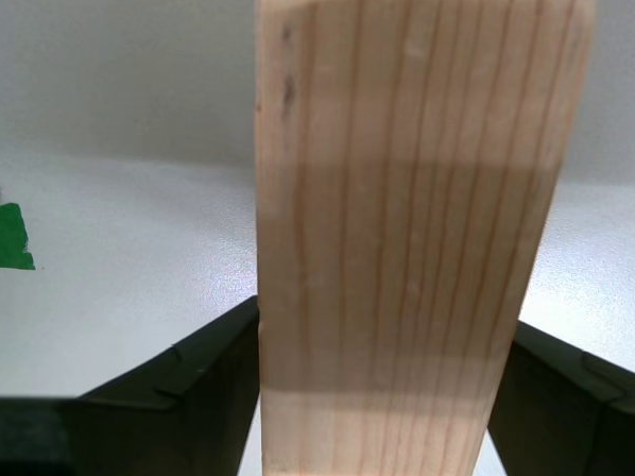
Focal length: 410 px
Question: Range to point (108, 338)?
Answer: approximately 14.6 centimetres

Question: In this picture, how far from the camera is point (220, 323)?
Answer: approximately 8.8 centimetres

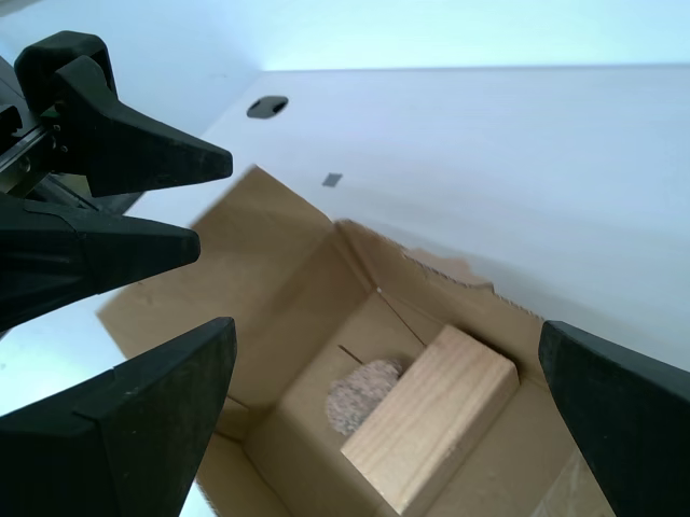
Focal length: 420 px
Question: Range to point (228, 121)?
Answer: approximately 79.5 centimetres

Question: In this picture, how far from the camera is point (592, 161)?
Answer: approximately 39.9 centimetres

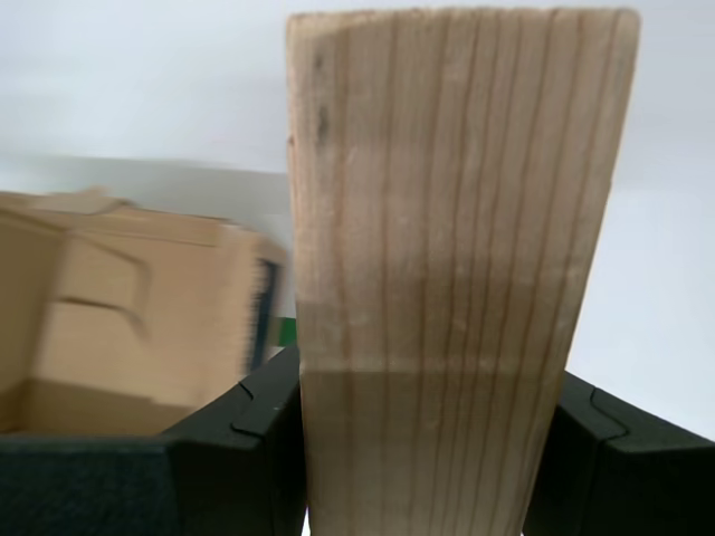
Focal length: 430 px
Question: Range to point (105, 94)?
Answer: approximately 46.4 centimetres

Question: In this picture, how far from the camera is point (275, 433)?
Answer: approximately 6.4 centimetres

